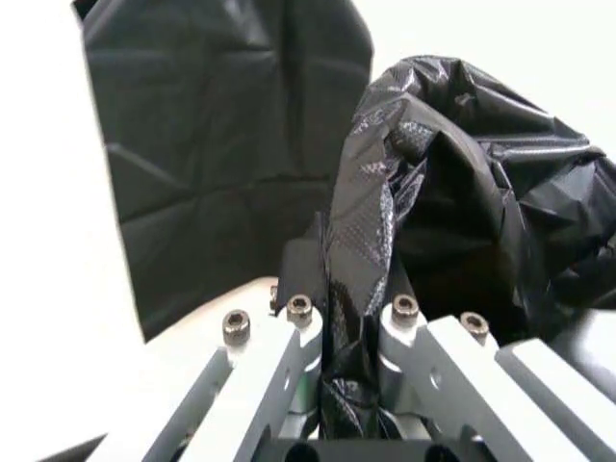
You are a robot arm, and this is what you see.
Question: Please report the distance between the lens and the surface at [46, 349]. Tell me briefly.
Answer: 37.0 centimetres.

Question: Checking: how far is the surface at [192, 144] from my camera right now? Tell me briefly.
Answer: I'd say 33.5 centimetres.

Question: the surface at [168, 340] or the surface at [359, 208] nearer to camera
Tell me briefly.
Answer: The surface at [359, 208], I think.

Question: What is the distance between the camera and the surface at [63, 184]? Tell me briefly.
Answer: 32.1 centimetres.

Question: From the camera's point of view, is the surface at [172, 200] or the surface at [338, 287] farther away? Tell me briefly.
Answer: The more distant is the surface at [172, 200].

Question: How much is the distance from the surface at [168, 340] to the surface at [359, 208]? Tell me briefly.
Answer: roughly 40.4 centimetres

